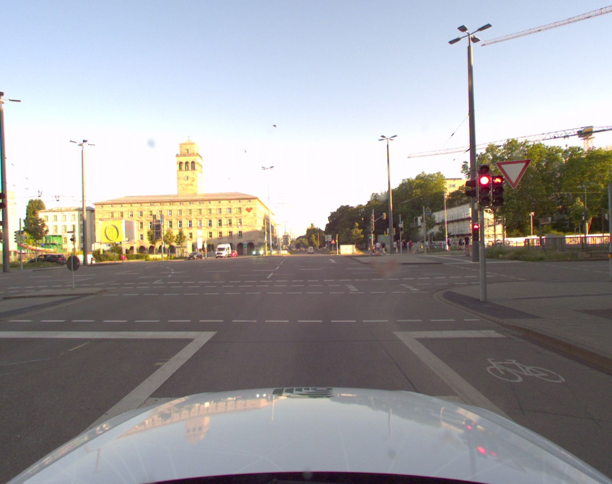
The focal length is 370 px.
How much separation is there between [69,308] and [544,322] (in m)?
10.9

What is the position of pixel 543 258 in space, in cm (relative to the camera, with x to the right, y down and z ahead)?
(1533, 105, 2422)

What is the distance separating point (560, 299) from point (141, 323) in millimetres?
10275

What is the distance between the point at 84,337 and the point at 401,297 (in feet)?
27.0

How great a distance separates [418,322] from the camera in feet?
25.1

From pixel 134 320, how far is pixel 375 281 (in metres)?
10.2

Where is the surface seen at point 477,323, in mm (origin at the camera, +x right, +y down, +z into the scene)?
(3384, 1598, 7379)

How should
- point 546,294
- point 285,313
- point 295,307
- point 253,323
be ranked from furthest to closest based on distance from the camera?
1. point 546,294
2. point 295,307
3. point 285,313
4. point 253,323

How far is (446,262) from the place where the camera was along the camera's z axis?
79.5 ft

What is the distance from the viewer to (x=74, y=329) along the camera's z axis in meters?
7.02

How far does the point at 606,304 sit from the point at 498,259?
704 inches

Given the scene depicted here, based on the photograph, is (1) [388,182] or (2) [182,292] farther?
(1) [388,182]

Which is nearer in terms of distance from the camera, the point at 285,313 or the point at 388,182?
the point at 285,313

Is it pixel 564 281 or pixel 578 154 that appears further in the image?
pixel 578 154

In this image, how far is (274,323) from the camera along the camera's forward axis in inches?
292

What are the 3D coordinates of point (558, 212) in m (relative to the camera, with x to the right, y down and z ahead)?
(49.93, -5.75, 74.45)

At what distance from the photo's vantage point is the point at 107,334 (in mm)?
6584

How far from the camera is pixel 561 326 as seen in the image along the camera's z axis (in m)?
6.46

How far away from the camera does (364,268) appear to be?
2203 cm

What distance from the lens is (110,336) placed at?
6.44 meters

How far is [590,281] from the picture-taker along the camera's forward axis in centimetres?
1366

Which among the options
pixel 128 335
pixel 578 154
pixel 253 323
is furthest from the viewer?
pixel 578 154

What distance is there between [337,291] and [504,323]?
5.88 meters
